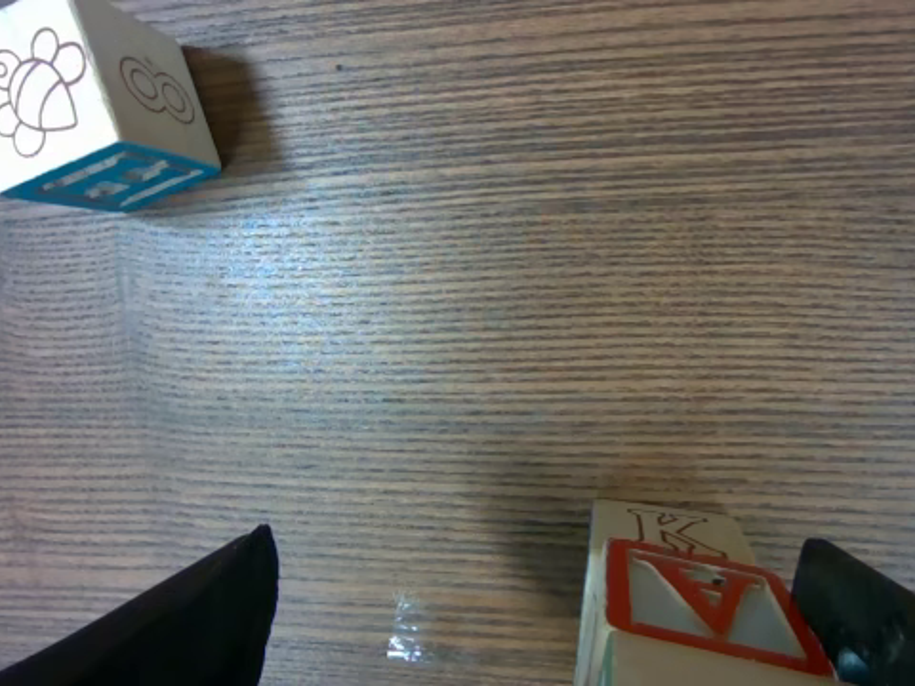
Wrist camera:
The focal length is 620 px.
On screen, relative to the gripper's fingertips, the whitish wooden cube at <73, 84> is higher.
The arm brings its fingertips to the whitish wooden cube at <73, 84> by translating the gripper 8.4 centimeters left, 6.7 centimeters up and 4.8 centimeters forward.
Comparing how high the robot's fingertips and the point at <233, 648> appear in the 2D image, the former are higher.
